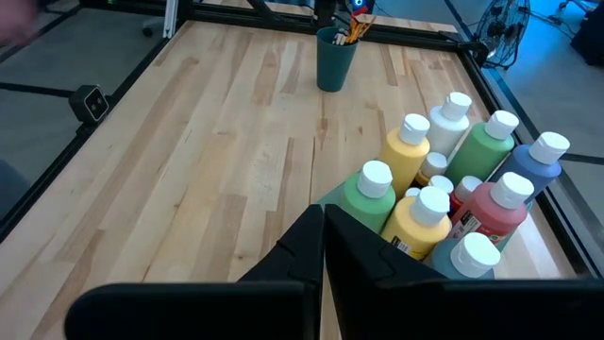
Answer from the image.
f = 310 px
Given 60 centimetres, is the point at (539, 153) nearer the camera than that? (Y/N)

Y.

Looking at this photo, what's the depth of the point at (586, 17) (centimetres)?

297.2 centimetres.

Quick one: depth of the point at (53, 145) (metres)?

1.576 metres.

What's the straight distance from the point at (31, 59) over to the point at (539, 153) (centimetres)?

277.6 centimetres.

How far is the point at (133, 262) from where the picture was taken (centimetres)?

36.0 centimetres.

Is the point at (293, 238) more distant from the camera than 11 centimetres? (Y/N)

N.

